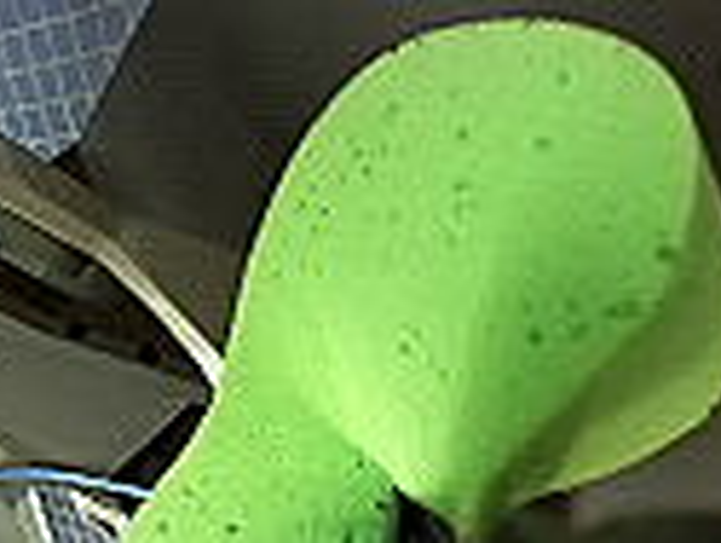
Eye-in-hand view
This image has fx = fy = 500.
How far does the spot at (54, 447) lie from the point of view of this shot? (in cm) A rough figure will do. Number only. 26
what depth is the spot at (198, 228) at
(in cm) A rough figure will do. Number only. 38
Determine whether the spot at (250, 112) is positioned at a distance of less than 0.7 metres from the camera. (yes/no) yes
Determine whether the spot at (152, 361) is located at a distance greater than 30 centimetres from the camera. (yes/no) no
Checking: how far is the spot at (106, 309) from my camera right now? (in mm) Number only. 221
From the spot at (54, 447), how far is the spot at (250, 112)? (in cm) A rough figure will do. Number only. 22
